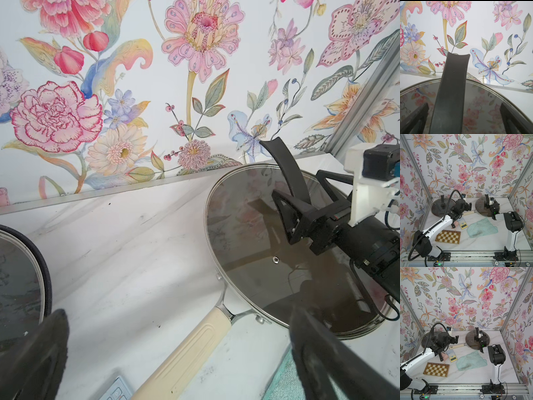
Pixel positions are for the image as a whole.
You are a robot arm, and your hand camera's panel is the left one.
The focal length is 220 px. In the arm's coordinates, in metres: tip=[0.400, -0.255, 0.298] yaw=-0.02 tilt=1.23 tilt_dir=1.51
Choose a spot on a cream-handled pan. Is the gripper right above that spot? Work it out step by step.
Cream-handled pan: pixel (188, 353)
Going straight down, the gripper lands at: (164, 378)
Gap right in the image: about 0.026 m
Gap up in the image: about 0.021 m
Image right, in the arm's axes = (cos(yaw), sin(yaw)) = (cos(-0.02), sin(-0.02)) = (1.000, -0.020)
Image up, in the arm's axes = (-sin(yaw), cos(yaw)) = (0.020, 1.000)
Move = gap right * image right + gap up * image up = 0.026 * (1.000, -0.020) + 0.021 * (0.020, 1.000) = (0.026, 0.020) m
New position = tip + move = (0.400, -0.255) + (0.026, 0.020) = (0.426, -0.235) m
Length of the move = sqrt(0.026^2 + 0.020^2) = 0.033 m
Lined up (within 0.02 m)? 0.033 >= 0.02, so no
